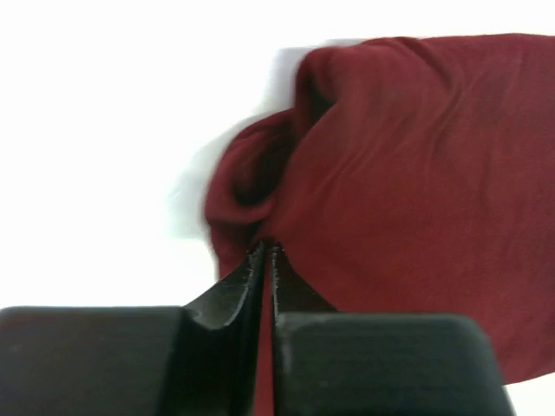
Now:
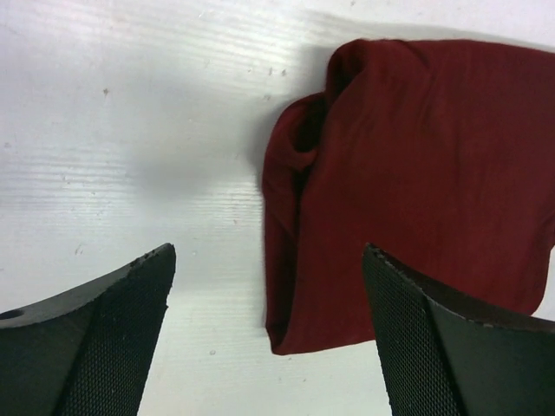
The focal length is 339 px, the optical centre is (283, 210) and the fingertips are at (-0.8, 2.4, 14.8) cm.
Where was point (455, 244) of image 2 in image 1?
[470, 305]
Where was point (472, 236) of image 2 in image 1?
[493, 294]
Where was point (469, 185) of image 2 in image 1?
[496, 232]
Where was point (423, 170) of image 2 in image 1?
[432, 216]
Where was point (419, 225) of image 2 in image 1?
[422, 285]
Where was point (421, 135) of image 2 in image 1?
[431, 171]
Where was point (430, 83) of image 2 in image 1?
[450, 99]
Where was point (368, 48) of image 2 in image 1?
[350, 61]
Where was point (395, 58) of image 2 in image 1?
[392, 71]
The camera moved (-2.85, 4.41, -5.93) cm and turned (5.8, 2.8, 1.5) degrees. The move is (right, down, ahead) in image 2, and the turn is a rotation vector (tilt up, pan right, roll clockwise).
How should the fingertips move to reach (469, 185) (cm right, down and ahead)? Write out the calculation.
Match in image 1: (496, 232)
Lens distortion: small
Corrected for the turn = (496, 232) rotated by (-5.8, -2.8, -1.5) degrees = (477, 260)
Shift in y = 260 − 185 = 75 px
Pixels from centre = 260 − 210 = 50 px
Depth = (focal length × move down − pixels from centre × move ahead) ÷ shift = (339 × 4.41 − 50 × (-5.93)) ÷ 75 = (1494.99 − (-296.5)) ÷ 75 = 1791.49 ÷ 75 = 23.9 cm
Right of the camera ≈ 13.3 cm
Down from the camera ≈ -1.8 cm
From the fingertips = (right, down, depth) − fingertips = (13.3, -1.8, 23.9) − (-0.8, 2.4, 14.8) = (14.1, -4.2, 9.1) cm
Between the fingers? no
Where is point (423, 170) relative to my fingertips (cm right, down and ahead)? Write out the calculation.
Match in image 1: (432, 216)
Lens distortion: small
Corrected for the turn = (432, 216) rotated by (-5.8, -2.8, -1.5) degrees = (414, 246)
Shift in y = 246 − 170 = 76 px
Pixels from centre = 246 − 210 = 36 px
Depth = (focal length × move down − pixels from centre × move ahead) ÷ shift = (339 × 4.41 − 36 × (-5.93)) ÷ 76 = (1494.99 − (-213.48)) ÷ 76 = 1708.47 ÷ 76 = 22.5 cm
Right of the camera = (x − centre x) × depth ÷ focal length = (423 − 283) × 22.5 ÷ 339 = 9.3 cm
Down from the camera = (y − centre y) × depth ÷ focal length = (170 − 210) × 22.5 ÷ 339 = -2.7 cm
From the fingertips = (right, down, depth) − fingertips = (9.3, -2.7, 22.5) − (-0.8, 2.4, 14.8) = (10.1, -5.1, 7.7) cm
Between the fingers? no
